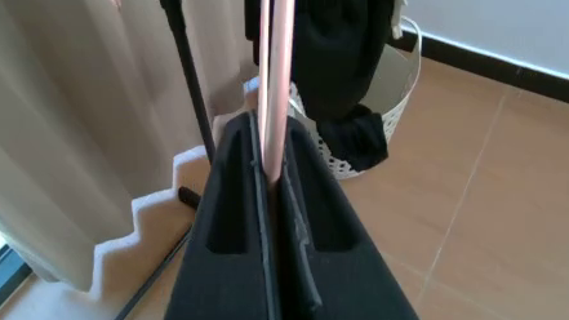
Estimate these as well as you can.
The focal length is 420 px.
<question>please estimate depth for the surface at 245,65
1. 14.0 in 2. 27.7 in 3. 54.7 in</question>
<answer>3</answer>
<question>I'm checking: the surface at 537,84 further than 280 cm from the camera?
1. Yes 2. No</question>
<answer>2</answer>
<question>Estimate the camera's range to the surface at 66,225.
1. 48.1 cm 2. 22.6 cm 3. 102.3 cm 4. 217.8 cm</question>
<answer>3</answer>
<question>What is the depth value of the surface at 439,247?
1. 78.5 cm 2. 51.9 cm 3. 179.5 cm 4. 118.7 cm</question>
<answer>4</answer>
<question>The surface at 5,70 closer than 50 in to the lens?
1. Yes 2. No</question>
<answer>1</answer>
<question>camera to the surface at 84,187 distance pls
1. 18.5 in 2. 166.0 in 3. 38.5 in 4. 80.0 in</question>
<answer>3</answer>
